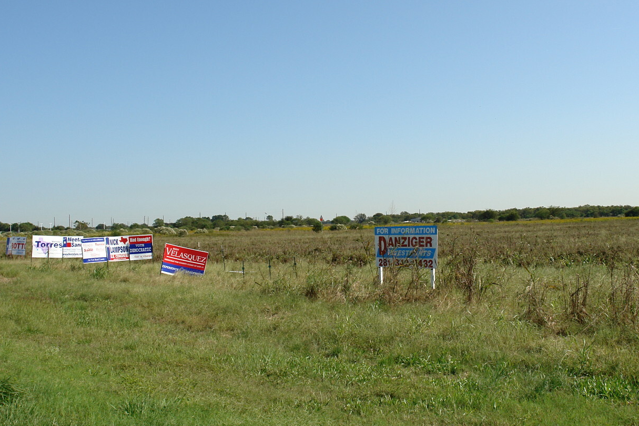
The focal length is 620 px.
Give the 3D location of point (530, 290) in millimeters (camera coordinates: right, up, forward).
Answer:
(4357, -1590, 12486)

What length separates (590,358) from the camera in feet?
29.3

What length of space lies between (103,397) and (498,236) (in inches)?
1735

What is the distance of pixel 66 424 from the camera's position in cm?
635

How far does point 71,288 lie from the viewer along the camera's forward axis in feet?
66.1

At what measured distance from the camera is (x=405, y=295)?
1460 centimetres

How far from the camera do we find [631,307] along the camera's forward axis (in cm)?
1070

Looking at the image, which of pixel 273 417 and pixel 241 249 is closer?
pixel 273 417

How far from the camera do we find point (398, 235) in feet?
55.1

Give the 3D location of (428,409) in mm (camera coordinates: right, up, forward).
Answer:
(1312, -2344, 7346)

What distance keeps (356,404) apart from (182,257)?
60.3 ft

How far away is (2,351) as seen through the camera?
34.0 ft

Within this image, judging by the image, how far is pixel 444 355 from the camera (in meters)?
9.75

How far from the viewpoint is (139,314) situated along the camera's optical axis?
51.0 feet

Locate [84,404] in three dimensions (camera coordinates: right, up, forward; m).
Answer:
(-2.61, -2.14, 7.20)

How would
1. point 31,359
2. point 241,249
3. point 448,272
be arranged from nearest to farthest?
point 31,359
point 448,272
point 241,249

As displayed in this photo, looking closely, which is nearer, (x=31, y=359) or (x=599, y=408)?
(x=599, y=408)

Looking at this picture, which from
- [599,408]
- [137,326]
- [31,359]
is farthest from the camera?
[137,326]

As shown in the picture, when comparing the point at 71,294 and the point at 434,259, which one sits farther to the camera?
the point at 71,294

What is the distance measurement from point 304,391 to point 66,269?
24674mm

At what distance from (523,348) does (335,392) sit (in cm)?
337

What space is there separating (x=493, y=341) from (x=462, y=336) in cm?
64

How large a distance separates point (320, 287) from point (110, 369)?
7.35m
